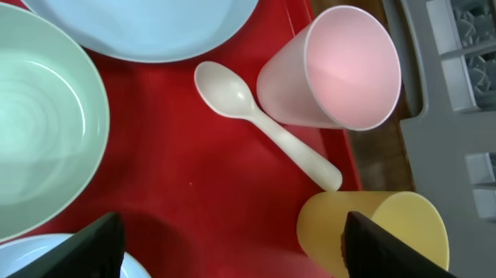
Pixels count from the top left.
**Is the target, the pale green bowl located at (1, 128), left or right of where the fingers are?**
Left!

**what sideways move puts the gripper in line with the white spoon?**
2.3 cm right or so.

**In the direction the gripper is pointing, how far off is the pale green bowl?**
Approximately 9.4 cm.

